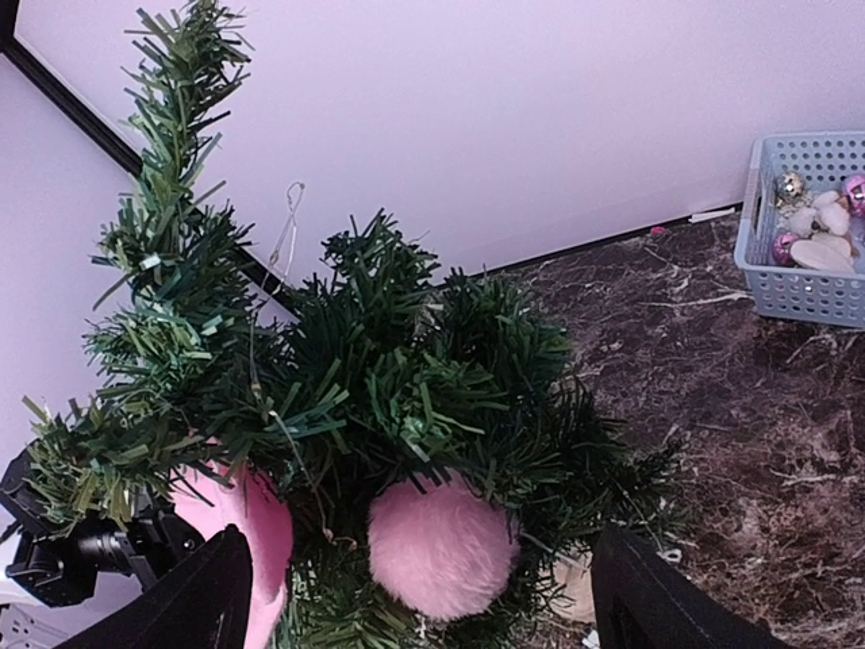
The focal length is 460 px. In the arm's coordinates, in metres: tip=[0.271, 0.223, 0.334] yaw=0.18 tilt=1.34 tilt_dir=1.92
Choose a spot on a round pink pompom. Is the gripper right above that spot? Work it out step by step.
Round pink pompom: at (442, 546)
Going straight down, the gripper lands at: (668, 640)
Offset right in the image ≈ -0.017 m
Offset up in the image ≈ 0.017 m
Image right, in the arm's axes = (cos(yaw), sin(yaw)) = (cos(0.18), sin(0.18)) = (0.984, 0.179)
Image up, in the arm's axes = (-sin(yaw), cos(yaw)) = (-0.179, 0.984)
Move = offset right × image right + offset up × image up = -0.017 × (0.984, 0.179) + 0.017 × (-0.179, 0.984) = (-0.020, 0.014) m
New position = tip + move = (0.271, 0.223) + (-0.020, 0.014) = (0.251, 0.237) m
Length of the move = √((-0.020)² + 0.014²) = 0.024 m
Lined up (within 0.02 m)? 0.024 ≥ 0.02, so no
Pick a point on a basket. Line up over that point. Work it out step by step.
Basket: at (794, 294)
Going straight down, the gripper lands at: (668, 640)
Offset right in the image ≈ 0.214 m
Offset up in the image ≈ 0.223 m
Image right, in the arm's axes = (cos(yaw), sin(yaw)) = (cos(0.18), sin(0.18)) = (0.984, 0.179)
Image up, in the arm's axes = (-sin(yaw), cos(yaw)) = (-0.179, 0.984)
Move = offset right × image right + offset up × image up = 0.214 × (0.984, 0.179) + 0.223 × (-0.179, 0.984) = (0.171, 0.258) m
New position = tip + move = (0.271, 0.223) + (0.171, 0.258) = (0.442, 0.481) m
Length of the move = √(0.171² + 0.258²) = 0.310 m
Already lined up (within 0.02 m)? 0.310 ≥ 0.02, so no
